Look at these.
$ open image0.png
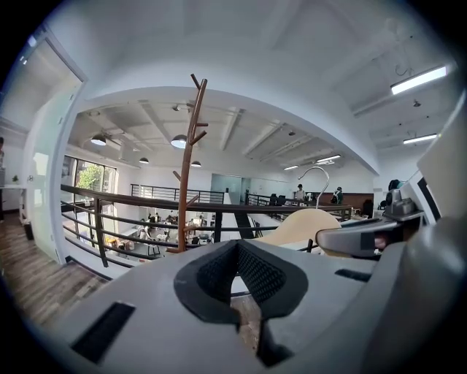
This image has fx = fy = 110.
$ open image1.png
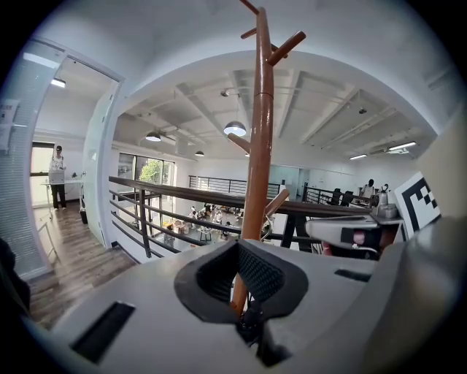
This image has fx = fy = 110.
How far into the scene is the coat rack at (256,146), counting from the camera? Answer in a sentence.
I'd say 0.5 feet.

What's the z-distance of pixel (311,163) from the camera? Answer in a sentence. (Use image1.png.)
Its depth is about 17.3 feet.

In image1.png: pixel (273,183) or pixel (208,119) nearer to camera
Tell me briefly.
Pixel (208,119).

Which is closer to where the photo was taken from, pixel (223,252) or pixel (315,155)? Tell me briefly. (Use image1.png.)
Looks like pixel (223,252).

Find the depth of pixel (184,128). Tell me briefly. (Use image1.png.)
Around 15.8 feet.

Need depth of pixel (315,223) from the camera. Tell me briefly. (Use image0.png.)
0.4 feet.

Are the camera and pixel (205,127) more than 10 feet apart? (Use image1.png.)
Yes

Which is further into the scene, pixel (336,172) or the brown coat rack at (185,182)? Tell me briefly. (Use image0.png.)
Farther: pixel (336,172)

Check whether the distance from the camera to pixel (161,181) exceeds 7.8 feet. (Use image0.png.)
Yes

